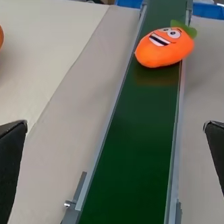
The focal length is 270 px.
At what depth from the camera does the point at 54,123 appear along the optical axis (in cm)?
40.7

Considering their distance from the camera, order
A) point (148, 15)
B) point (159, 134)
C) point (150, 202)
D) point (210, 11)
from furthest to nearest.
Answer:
point (210, 11)
point (148, 15)
point (159, 134)
point (150, 202)

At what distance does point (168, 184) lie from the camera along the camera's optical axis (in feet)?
0.865

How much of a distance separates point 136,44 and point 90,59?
11.4cm

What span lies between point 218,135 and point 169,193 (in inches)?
6.95

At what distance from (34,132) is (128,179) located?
0.614ft

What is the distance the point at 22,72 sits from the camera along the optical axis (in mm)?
490

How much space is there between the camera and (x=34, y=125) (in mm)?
402

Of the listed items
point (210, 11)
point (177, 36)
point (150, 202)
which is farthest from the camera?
point (210, 11)

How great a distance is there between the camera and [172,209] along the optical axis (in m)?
0.246

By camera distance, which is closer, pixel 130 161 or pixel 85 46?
pixel 130 161

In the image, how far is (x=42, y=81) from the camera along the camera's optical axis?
47.5cm

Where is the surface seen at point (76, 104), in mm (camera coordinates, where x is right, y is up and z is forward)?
(-59, 13, 438)

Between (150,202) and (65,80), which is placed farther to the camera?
(65,80)

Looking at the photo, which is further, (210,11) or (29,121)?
(210,11)

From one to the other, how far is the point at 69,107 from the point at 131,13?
13.96 inches

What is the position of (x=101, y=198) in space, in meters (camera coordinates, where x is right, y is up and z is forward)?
(-0.010, -0.083, 0.251)

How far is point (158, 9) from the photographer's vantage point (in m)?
0.551

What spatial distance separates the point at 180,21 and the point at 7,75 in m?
0.340

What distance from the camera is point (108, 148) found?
0.293 meters

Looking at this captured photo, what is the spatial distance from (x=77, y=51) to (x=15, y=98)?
17.1cm

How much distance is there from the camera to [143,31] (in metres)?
0.483

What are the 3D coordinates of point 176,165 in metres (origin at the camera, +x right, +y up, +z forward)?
(0.066, -0.056, 0.281)
